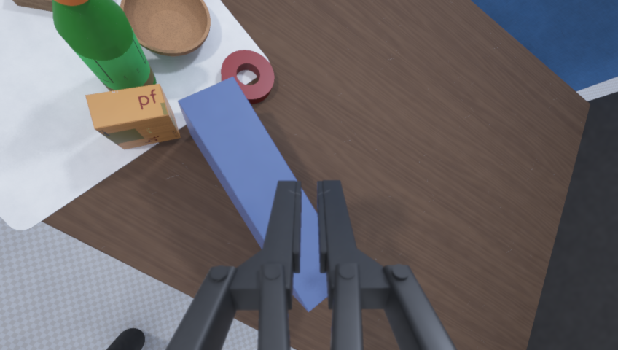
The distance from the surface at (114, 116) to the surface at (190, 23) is 19.3 cm.
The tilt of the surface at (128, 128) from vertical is 0 deg.
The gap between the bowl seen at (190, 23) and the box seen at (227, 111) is 8.7 cm.
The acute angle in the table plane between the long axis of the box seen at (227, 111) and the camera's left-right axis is 57 deg.
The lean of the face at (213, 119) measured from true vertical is 90 deg.
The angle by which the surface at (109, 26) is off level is 66 deg.
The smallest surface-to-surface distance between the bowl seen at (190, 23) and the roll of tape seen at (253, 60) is 3.2 cm.
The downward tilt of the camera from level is 71 deg.
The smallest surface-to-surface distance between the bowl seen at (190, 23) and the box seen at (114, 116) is 6.6 cm.
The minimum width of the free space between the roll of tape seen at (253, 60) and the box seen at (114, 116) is 7.4 cm.
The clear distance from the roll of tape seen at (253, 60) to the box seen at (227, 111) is 2.2 cm.
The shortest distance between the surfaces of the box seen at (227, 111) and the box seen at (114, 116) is 1.3 cm.
